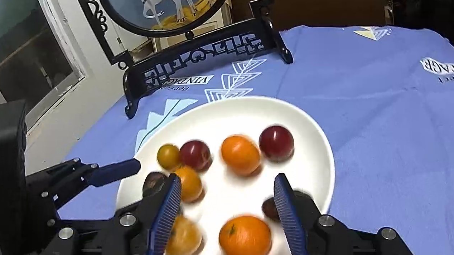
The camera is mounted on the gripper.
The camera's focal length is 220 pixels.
What is the depth value of the dark fruit at pixel <275, 141>? Use a full sentence. Answer: The dark fruit at pixel <275, 141> lies at roughly 9.2 in from the camera.
Can you tell how far the orange at pixel <245, 236> is from the camera? Use a full sentence. Answer: The orange at pixel <245, 236> has a depth from the camera of 6.2 in.
the dark fruit at pixel <275, 141> broader than 3.4 in Answer: No
